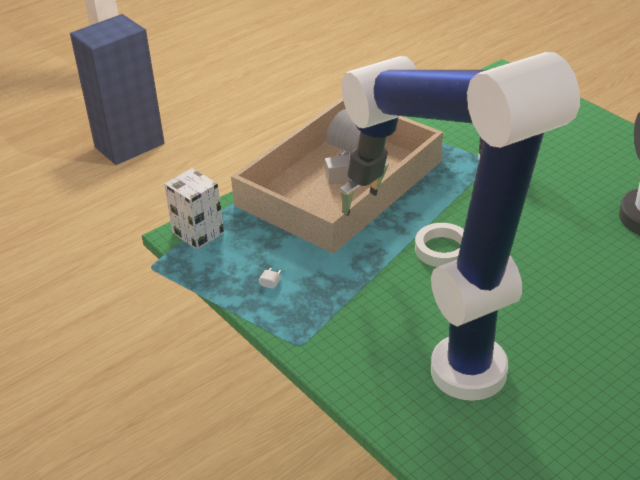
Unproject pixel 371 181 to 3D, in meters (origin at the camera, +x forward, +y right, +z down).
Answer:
(1.791, 0.093, -0.105)

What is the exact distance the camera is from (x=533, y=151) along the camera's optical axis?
1.296m

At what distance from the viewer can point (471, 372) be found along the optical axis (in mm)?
1621

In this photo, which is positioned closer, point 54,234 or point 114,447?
point 114,447

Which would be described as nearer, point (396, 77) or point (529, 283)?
point (396, 77)

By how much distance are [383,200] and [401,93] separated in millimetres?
507

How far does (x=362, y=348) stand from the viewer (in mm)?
1729

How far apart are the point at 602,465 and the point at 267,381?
1.121 meters

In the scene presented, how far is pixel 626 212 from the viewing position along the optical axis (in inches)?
76.33

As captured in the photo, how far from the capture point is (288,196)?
2.067 metres

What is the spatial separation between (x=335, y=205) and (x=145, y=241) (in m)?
0.390

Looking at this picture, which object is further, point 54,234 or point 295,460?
point 54,234

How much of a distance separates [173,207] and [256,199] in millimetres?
169

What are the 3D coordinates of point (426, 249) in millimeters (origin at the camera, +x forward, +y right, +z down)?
(1889, 202, 18)

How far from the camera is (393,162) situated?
2147 millimetres

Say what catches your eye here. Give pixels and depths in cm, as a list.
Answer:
- block [337, 169]: 207.3 cm

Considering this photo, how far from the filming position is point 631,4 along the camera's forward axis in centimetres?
397.1

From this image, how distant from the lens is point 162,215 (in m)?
3.027
